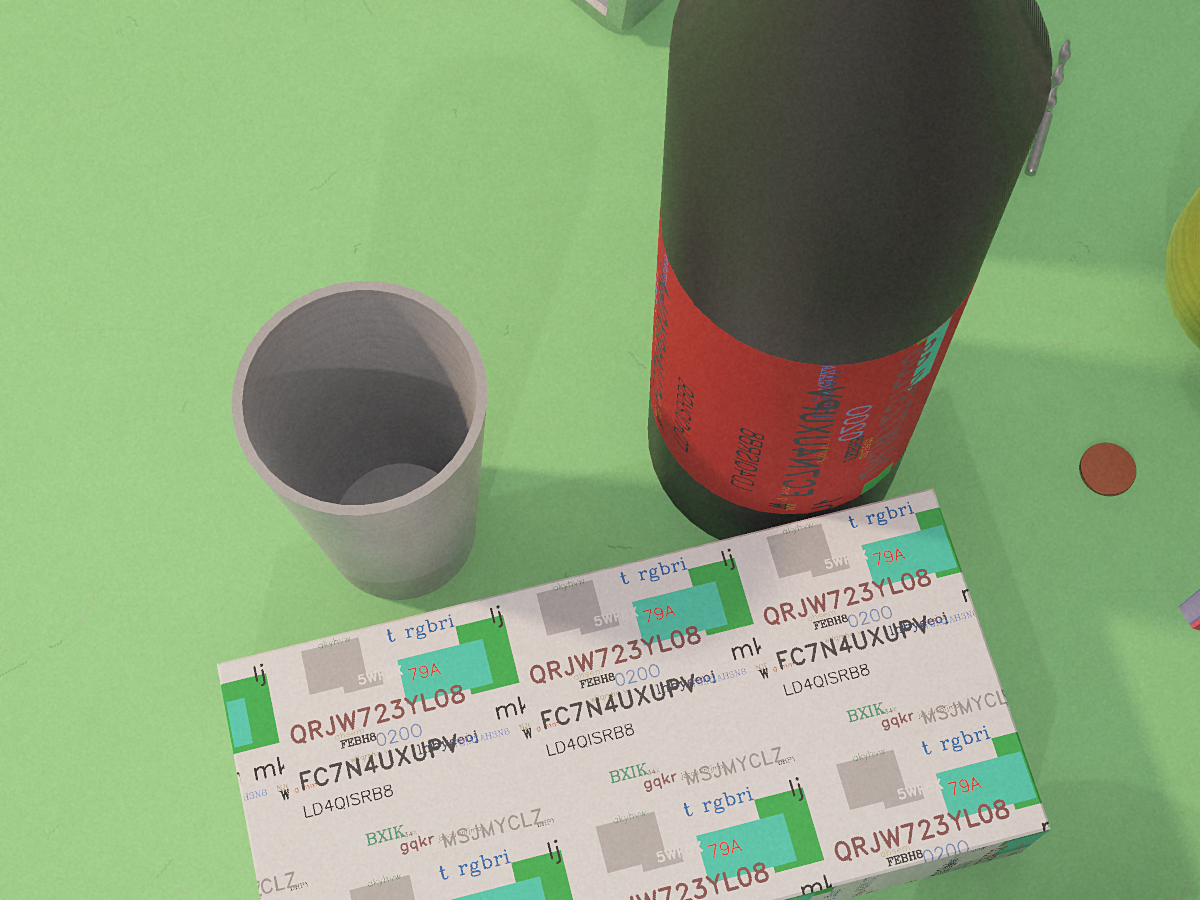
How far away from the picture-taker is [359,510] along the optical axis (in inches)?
20.01

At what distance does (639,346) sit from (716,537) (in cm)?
7.6

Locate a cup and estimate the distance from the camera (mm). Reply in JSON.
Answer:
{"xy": [369, 430], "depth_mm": 608}

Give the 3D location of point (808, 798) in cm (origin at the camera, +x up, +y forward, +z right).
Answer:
(-10.4, 54.9, 6.2)

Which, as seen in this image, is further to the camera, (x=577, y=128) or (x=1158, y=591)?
(x=577, y=128)

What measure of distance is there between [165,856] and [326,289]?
0.634 feet

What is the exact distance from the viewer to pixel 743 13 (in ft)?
1.303

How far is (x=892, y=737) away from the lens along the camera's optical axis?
556 mm

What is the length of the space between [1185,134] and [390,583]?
1.113 feet

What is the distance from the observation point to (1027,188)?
67.6cm

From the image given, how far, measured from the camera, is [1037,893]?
1.911 feet

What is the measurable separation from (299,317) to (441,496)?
68 mm

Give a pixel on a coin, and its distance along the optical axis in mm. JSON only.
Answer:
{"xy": [1107, 469], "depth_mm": 633}

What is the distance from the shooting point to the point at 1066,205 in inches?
26.51

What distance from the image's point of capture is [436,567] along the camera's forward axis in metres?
0.591

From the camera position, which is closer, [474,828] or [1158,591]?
[474,828]

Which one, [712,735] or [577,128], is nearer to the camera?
[712,735]

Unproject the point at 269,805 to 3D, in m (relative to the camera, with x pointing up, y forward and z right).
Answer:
(-0.106, 0.549, -0.098)

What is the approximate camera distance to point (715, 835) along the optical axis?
0.545 m
